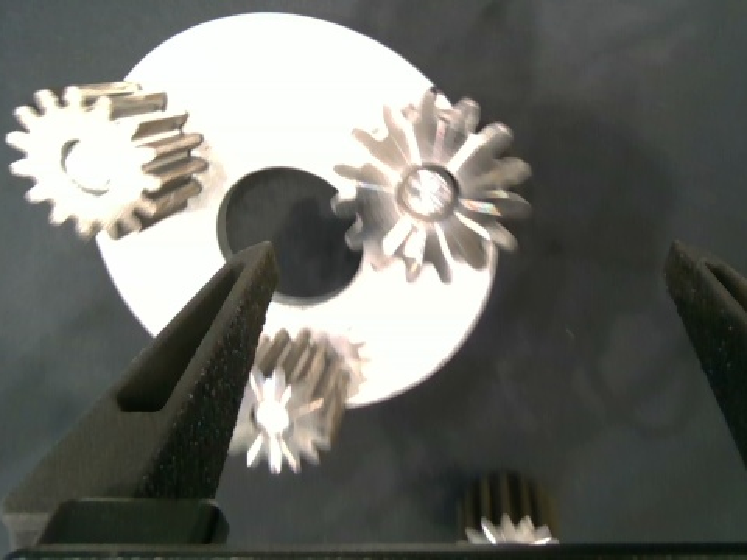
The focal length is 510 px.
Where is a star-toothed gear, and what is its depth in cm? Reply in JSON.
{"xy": [111, 164], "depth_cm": 13.7}
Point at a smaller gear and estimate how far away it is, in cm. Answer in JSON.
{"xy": [301, 380], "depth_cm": 17.2}
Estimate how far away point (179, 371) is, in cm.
8.7
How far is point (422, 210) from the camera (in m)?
0.126
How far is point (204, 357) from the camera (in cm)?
8.7
